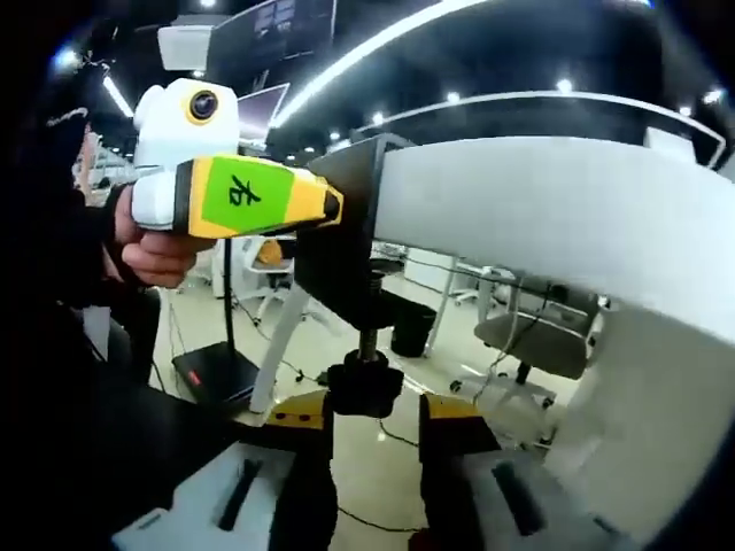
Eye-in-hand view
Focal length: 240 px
Please compare pixel (378,178) and pixel (525,443) and say which is nearer to the camera.
Pixel (378,178).
Give the depth of pixel (284,325) relative to the camera. Round it.
Approximately 0.67 m.
how far away is pixel (417,361) from the camera in this shot
Round it.
Approximately 1.39 m.
What distance is pixel (236,172) from the camera at? Round it.
Approximately 0.06 m.
In this picture, how far from the camera is pixel (368,231)? Round it.
Approximately 0.07 m.
